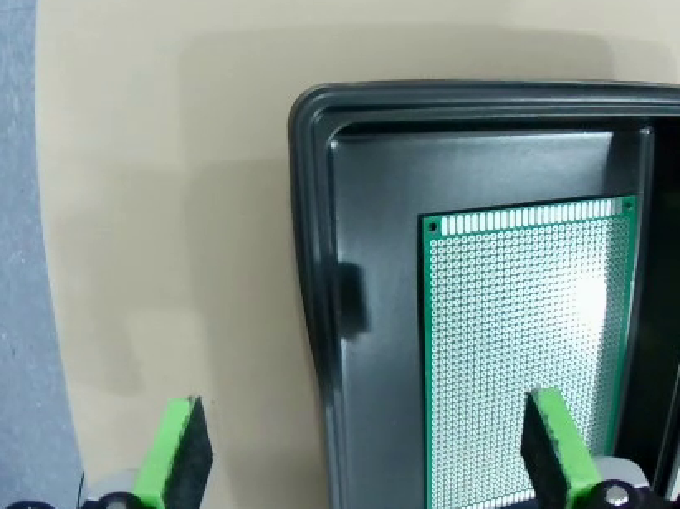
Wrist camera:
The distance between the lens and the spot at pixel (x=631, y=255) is 20cm.
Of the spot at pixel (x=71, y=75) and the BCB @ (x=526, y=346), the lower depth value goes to the spot at pixel (x=71, y=75).
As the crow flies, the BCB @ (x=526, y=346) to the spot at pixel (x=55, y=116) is 17cm.
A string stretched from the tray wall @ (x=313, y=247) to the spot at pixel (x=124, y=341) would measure 7cm.
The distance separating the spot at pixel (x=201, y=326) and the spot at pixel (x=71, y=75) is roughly 8cm.
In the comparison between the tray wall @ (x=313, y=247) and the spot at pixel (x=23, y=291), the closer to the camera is the tray wall @ (x=313, y=247).
